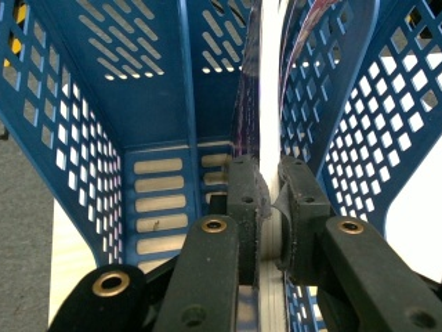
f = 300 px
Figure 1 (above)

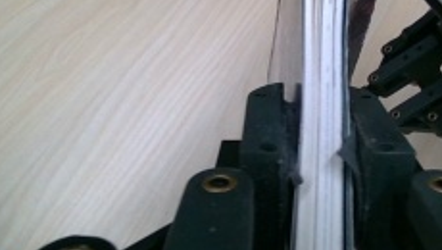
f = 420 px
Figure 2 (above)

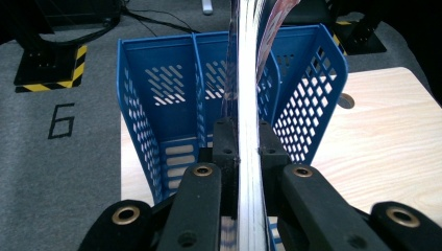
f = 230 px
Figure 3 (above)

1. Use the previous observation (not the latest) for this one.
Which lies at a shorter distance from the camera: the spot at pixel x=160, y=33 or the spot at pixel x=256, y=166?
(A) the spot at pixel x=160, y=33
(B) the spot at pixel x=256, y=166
B
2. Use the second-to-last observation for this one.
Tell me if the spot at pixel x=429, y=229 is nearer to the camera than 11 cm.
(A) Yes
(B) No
A
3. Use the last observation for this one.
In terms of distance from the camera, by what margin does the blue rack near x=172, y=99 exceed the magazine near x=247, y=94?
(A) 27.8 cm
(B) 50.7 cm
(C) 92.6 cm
A
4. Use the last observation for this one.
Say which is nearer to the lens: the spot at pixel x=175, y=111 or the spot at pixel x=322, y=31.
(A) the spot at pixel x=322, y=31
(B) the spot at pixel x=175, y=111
A
